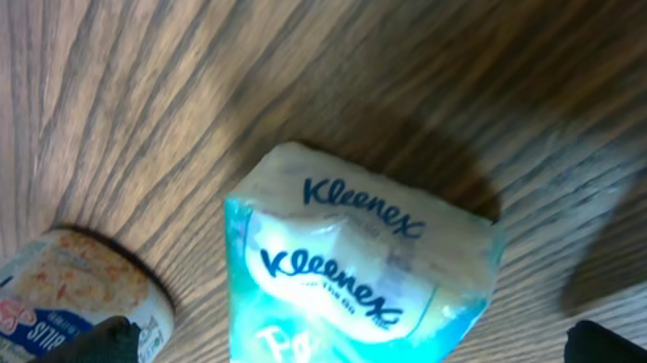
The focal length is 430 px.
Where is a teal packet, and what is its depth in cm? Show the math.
Pixel: (363, 263)
Edges: (226, 239), (457, 342)
Size in the image = sqrt((457 - 226)^2 + (342 - 239)^2) = 253 px
Real size: about 4.9 cm
Distance = focal length * real size / size in the image = 430 * 4.9 / 253 = 8.3 cm
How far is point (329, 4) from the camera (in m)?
0.075
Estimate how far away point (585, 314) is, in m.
0.099
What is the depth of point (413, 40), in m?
0.074
